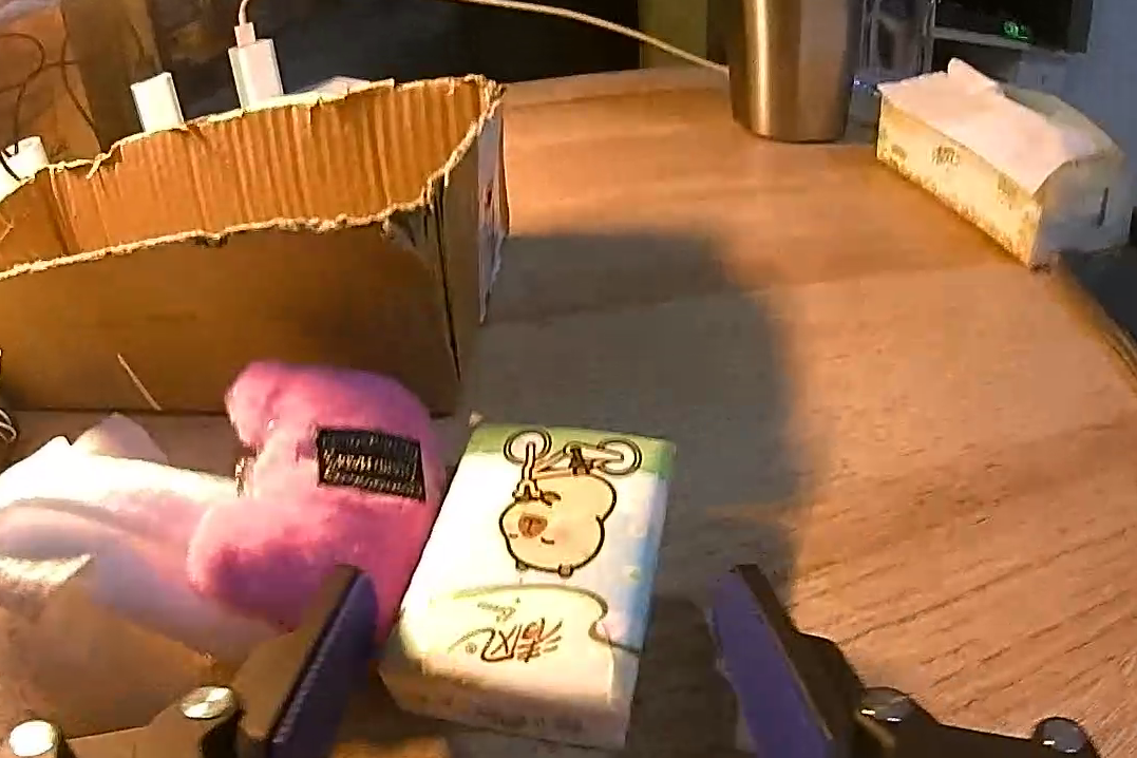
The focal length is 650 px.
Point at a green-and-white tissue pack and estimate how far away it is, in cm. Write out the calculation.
Location: (545, 580)
Edge pixels: (422, 554), (652, 599)
Span in the image = sqrt((652 - 422)^2 + (599 - 554)^2) = 234 px
Real span ≈ 4.5 cm
Depth = focal length * real span / span in the image = 650 * 4.5 / 234 = 12.5 cm
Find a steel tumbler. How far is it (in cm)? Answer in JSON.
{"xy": [788, 10], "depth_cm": 28.4}
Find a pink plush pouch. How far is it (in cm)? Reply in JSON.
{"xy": [323, 495], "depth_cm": 12.6}
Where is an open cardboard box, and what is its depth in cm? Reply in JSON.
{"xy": [218, 263], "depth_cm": 14.3}
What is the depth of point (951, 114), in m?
0.240
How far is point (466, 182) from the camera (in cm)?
17.1
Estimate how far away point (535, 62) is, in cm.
84.9
